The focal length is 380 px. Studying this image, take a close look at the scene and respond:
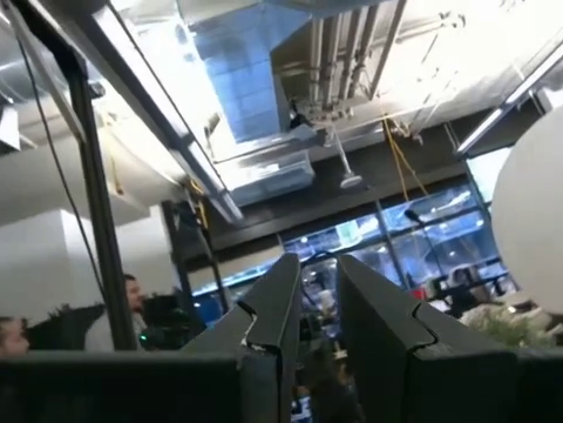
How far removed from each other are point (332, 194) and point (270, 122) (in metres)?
1.578

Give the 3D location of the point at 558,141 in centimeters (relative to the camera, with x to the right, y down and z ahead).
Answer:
(19.3, -4.8, 25.9)

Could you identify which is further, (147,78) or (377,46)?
(377,46)

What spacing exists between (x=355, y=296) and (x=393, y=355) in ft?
0.064

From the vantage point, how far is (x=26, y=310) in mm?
3165

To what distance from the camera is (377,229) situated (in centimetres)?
457.7

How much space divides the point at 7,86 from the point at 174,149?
987 millimetres

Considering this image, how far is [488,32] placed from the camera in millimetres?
3303

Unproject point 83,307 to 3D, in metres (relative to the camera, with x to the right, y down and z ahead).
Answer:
(-1.680, 0.813, 3.275)

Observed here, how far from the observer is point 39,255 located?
3405 mm

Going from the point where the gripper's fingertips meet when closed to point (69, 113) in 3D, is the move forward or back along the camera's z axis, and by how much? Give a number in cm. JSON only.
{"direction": "forward", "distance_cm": 78.0}

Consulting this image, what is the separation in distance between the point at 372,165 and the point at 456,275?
1.640m

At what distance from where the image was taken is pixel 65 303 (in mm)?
3335

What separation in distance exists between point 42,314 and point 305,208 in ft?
9.386

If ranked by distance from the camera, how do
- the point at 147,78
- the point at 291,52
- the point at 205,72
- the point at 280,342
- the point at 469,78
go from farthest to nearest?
1. the point at 469,78
2. the point at 291,52
3. the point at 205,72
4. the point at 147,78
5. the point at 280,342

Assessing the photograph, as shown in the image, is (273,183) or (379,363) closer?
(379,363)

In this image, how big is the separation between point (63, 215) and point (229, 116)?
1894 mm

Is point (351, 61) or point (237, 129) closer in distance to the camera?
point (351, 61)

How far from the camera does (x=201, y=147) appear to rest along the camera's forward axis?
2.933 m

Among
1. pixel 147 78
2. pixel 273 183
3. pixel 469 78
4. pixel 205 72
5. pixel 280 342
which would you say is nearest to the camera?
pixel 280 342

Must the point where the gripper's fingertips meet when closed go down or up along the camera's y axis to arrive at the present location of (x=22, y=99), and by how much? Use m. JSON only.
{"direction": "up", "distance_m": 0.676}

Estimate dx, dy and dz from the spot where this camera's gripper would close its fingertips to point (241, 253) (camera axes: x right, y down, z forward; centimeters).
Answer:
(-49.7, 48.1, 452.6)

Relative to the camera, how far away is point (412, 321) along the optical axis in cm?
6.8

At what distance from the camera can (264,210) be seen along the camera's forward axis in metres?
4.710

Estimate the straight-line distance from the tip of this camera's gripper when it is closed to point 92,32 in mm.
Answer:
1686

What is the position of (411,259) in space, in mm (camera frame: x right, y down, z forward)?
(1506, 549, 4411)

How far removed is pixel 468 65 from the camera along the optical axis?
12.217 feet
